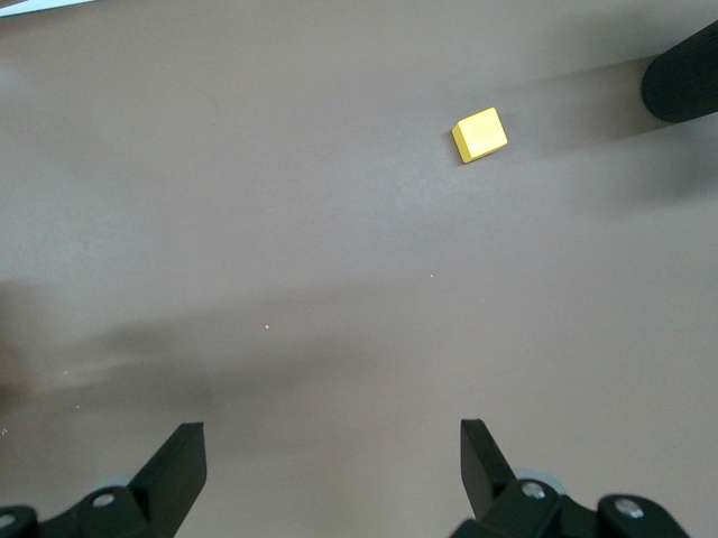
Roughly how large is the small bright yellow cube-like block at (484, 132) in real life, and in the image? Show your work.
Actual size ≈ 5.9 cm
Edges: (457, 144), (502, 125)
Size in the image = √((502 − 457)² + (144 − 125)²) = 49 px
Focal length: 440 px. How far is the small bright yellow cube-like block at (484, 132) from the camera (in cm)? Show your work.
Depth = focal length × actual size / size in the image = 440 × 5.9 / 49 = 53.0 cm
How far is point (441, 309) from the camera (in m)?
0.618
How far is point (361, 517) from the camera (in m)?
0.655
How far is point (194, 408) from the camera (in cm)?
64.3
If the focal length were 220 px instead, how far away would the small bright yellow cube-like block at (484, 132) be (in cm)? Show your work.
Depth = focal length × actual size / size in the image = 220 × 5.9 / 49 = 26.5 cm
